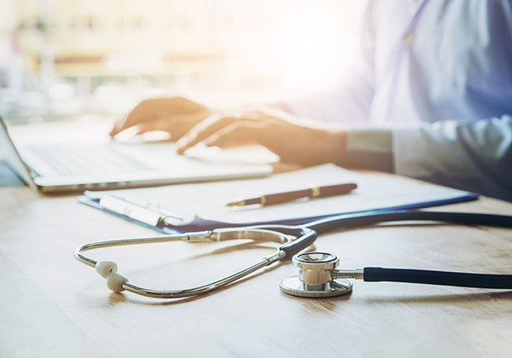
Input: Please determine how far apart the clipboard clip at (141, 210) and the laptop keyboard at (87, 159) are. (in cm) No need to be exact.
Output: About 25 centimetres, straight-line.
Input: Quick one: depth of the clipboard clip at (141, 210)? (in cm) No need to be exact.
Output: Close to 56 centimetres.
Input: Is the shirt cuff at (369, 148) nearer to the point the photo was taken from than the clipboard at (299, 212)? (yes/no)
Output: No.
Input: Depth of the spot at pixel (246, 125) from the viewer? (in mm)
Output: The depth is 819 millimetres.
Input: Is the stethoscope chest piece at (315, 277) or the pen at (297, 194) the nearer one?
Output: It looks like the stethoscope chest piece is nearer.
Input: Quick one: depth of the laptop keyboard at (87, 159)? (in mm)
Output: The laptop keyboard at (87, 159) sits about 782 millimetres away.
